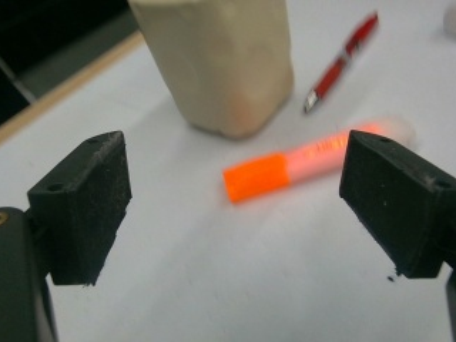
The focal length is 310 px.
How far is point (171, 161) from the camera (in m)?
0.25
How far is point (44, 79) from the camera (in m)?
1.51
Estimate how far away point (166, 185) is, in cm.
23.3
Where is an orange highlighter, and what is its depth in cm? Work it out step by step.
Position in the image: (272, 171)
Edges: (313, 141), (324, 173)
Size in the image = √((324 - 313)² + (173 - 141)²) = 34 px
True size ≈ 2.3 cm
Depth = focal length · true size / size in the image = 310 · 2.3 / 34 = 21.0 cm
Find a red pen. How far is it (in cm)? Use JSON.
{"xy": [361, 34], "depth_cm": 28.5}
